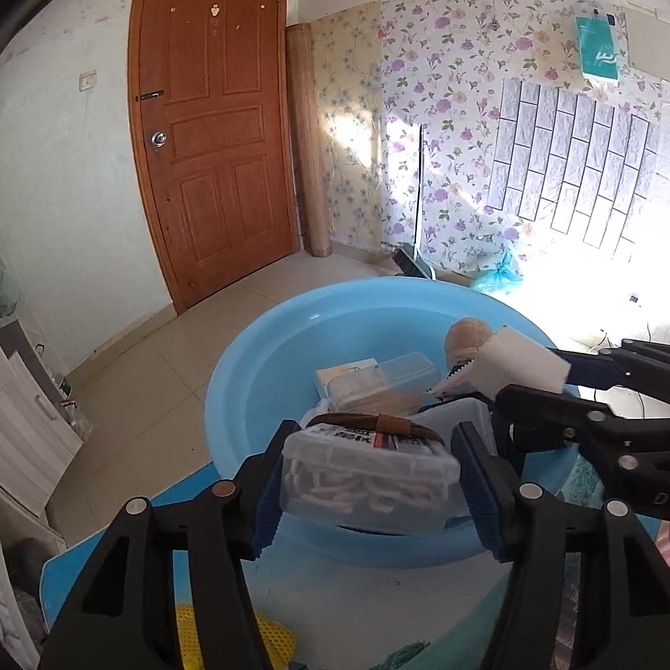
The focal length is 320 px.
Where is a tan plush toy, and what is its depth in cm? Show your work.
Pixel: (469, 333)
Edge pixels: (446, 362), (480, 319)
Size in pixels = √((480 − 446)² + (362 − 319)²) = 55 px
Real size ≈ 4.4 cm
Distance = focal length × real size / size in pixels = 320 × 4.4 / 55 = 25.6 cm
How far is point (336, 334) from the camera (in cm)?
29.5
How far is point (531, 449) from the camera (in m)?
0.153
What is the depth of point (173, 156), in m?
1.023
